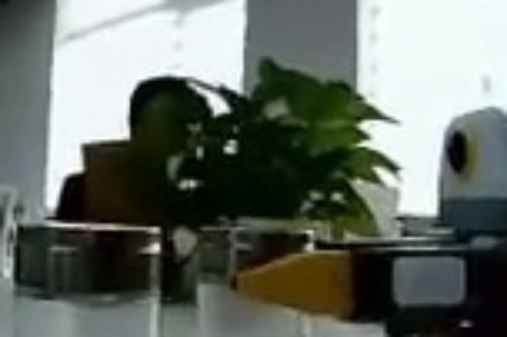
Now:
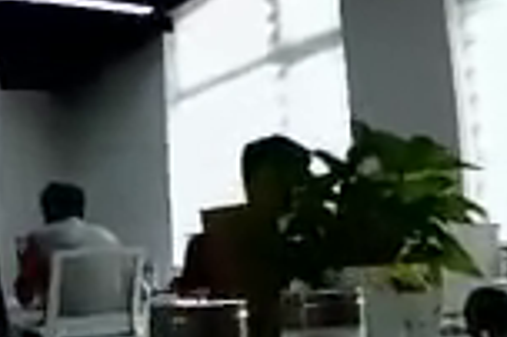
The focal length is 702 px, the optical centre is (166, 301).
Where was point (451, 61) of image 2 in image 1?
[358, 26]
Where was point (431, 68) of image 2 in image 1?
[337, 30]
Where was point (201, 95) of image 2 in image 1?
[92, 36]
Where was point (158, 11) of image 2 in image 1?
out of view
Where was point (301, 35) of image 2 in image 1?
out of view
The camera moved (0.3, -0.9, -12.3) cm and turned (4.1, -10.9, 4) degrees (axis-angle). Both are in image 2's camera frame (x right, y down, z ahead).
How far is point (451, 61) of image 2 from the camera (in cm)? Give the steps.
Same point in image 1: (358, 26)
Lens distortion: too large to triangulate
Depth ≈ 265.3 cm
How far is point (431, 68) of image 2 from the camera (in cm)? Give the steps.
Same point in image 1: (337, 30)
Lens distortion: too large to triangulate
Depth ≈ 275.0 cm
